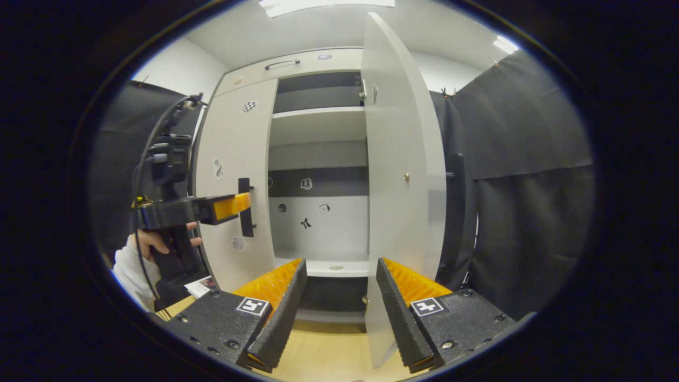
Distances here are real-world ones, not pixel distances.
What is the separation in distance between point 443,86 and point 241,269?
162.7cm

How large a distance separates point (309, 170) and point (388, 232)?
0.500 meters

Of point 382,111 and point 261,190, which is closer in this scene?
point 382,111

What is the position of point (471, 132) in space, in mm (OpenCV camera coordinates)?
(806, -436, 742)

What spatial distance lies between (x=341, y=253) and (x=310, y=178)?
1.160 ft

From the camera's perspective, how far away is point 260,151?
0.353m

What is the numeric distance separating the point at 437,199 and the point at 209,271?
631 mm

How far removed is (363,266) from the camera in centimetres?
43.5

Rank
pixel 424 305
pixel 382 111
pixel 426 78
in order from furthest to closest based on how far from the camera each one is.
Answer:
pixel 426 78 > pixel 382 111 > pixel 424 305

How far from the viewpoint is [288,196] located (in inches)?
26.10

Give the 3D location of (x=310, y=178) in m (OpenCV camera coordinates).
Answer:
(-0.118, -0.075, 0.645)

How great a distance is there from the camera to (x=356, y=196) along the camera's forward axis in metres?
0.628

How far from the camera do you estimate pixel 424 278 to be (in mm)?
97

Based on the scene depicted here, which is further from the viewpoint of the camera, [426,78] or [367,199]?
[426,78]

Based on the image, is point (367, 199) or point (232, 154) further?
point (367, 199)

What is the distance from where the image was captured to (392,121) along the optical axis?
0.163 metres

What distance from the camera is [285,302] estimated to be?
80 millimetres

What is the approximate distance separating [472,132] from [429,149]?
1063 mm

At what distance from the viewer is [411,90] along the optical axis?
100 mm

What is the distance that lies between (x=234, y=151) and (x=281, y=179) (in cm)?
30.8

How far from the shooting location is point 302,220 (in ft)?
2.179

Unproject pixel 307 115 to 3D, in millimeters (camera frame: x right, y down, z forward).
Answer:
(-83, -226, 377)

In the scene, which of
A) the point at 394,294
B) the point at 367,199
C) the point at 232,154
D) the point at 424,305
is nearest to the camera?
the point at 424,305
